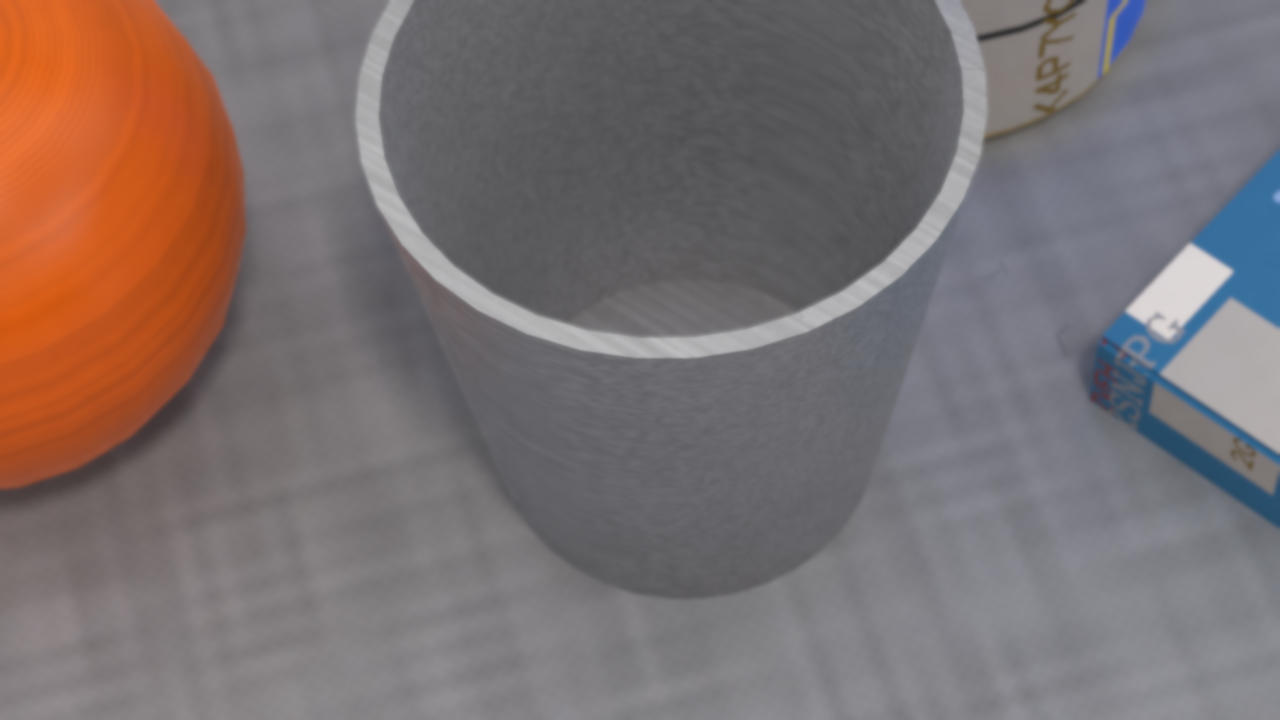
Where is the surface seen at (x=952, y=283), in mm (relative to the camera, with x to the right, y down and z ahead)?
(48, -12, 482)

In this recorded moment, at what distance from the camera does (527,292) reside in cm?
46.3

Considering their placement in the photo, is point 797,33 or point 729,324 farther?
point 729,324

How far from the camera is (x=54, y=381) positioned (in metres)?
0.42

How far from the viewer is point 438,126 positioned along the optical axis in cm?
42.5

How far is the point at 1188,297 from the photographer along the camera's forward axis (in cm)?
45.9

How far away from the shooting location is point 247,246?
0.49m

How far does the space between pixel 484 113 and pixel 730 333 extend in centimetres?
7.2

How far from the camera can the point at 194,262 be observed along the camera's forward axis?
43.4 cm

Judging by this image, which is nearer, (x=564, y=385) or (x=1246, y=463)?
(x=564, y=385)

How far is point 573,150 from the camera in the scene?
1.487 feet

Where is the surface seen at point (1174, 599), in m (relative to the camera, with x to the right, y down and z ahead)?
(0.077, 0.034, 0.451)

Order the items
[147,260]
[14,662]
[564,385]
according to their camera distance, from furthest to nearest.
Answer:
1. [14,662]
2. [147,260]
3. [564,385]

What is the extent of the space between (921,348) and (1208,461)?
4.7 cm

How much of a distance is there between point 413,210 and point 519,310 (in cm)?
3.5

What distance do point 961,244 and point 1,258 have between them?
153 mm

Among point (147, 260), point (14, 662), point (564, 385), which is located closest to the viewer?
point (564, 385)

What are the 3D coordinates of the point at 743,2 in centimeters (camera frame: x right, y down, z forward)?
(1.4, -5.0, 43.6)

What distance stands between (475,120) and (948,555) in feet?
0.31

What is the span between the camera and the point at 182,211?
43.0 cm

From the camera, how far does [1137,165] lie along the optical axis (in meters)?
0.49

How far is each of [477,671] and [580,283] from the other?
0.06 metres
